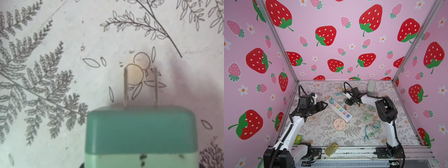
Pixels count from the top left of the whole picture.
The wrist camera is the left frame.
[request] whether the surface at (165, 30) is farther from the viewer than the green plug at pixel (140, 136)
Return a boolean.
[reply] True
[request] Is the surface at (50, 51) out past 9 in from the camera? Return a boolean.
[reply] False
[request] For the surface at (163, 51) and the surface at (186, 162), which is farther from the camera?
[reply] surface at (163, 51)
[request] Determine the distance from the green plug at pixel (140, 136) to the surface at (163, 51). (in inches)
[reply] 1.8
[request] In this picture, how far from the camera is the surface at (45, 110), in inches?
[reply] 4.6
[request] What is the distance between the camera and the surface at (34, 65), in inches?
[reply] 4.7
